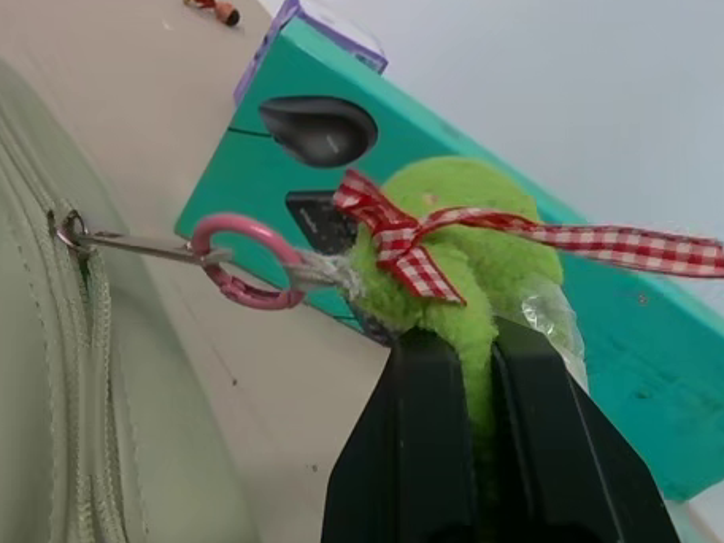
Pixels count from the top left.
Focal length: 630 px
Q: Checking: how far is the spot at (453, 380) from the spot at (492, 56), in millimeters? Leave out the unit.
A: 629
Q: Work out whether the spot at (262, 91) or the spot at (453, 380) is the more distant one.
A: spot at (262, 91)
Q: Give the 3D distance separating the spot at (721, 434) and the spot at (661, 510). In millimeters, please. Leave out the unit.
A: 531
Q: The spot at (721, 434) or the spot at (329, 107), which one's closer?
A: spot at (329, 107)
